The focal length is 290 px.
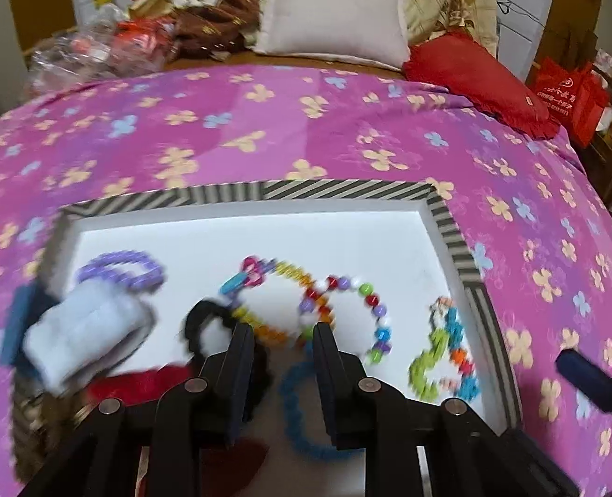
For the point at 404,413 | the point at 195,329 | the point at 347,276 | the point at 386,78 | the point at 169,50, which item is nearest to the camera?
the point at 404,413

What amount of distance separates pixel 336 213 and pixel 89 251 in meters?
0.22

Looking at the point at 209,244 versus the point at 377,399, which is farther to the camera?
the point at 209,244

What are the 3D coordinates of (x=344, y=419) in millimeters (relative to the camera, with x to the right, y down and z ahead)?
(11, 46, 68)

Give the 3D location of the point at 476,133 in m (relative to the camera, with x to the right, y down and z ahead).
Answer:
(0.293, -0.196, 0.399)

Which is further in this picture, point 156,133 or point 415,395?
point 156,133

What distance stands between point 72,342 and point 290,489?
0.495 feet

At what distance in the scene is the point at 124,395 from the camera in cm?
12.2

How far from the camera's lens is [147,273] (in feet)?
0.58

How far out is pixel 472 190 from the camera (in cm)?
30.0

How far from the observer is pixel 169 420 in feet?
0.19

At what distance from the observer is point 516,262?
0.801ft

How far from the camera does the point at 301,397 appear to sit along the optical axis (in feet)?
0.52

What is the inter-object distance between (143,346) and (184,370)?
0.04m

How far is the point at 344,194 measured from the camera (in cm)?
23.0

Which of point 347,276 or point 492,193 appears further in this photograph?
point 492,193

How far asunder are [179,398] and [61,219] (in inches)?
8.38

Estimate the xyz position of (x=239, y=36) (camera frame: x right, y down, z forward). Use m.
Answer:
(-0.155, -0.535, 0.564)

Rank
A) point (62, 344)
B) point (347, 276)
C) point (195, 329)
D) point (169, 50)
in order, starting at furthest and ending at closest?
point (169, 50), point (347, 276), point (195, 329), point (62, 344)

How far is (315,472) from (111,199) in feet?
0.81

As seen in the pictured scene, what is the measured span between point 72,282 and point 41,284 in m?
0.03

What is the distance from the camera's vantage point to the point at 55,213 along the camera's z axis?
0.22 m

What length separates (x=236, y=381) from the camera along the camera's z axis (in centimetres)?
8.1
